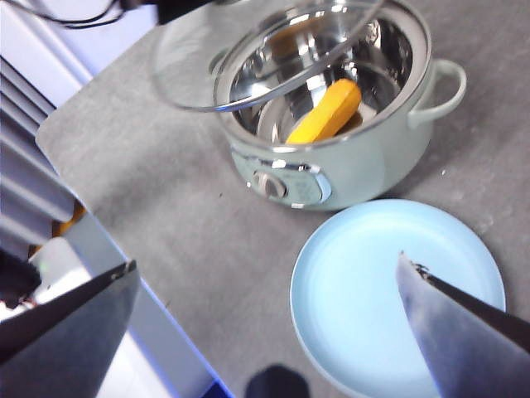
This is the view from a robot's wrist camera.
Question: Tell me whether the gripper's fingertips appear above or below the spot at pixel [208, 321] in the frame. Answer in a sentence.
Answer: In the frame, the gripper's fingertips are above the spot at pixel [208, 321].

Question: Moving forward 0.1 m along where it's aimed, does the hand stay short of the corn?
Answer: yes

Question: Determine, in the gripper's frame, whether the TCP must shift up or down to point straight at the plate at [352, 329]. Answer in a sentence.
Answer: It's down.

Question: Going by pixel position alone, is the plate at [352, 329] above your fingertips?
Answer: No.

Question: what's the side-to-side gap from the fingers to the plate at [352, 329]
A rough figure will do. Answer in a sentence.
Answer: It comes to 0.08 m right.

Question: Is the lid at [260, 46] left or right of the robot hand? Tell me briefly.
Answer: Left for the lid at [260, 46].

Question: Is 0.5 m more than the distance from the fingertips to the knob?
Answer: yes

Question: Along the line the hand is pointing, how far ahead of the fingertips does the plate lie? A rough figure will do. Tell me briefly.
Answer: 0.19 m more.

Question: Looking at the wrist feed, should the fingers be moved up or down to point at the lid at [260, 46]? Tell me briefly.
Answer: Looks like up.

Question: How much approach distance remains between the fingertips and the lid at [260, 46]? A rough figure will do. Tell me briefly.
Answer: Estimated 0.39 m.

